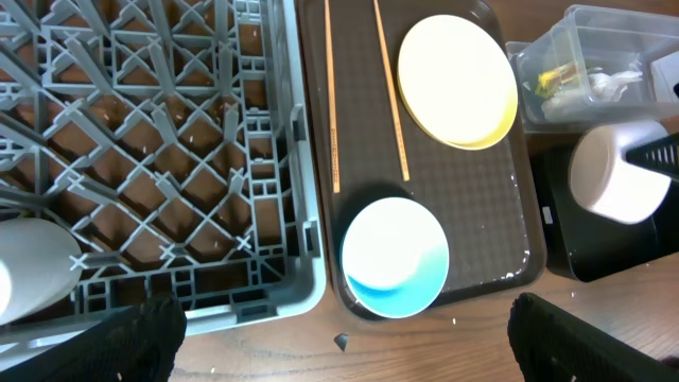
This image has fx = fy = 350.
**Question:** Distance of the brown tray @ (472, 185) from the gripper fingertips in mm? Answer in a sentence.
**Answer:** The brown tray is located 396 mm from the end effector's fingertips.

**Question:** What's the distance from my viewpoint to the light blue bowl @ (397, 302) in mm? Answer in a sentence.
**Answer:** Measured from the camera, the light blue bowl is 362 mm away.

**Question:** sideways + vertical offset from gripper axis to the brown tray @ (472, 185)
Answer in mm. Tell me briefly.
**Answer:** Move 171 mm to the right and 118 mm down.

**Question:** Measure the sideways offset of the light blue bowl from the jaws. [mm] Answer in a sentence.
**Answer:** The lateral move that lines the hand up with the light blue bowl is 59 mm to the right.

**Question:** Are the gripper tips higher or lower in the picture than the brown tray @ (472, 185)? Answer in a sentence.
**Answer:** The gripper tips are lower in the picture.

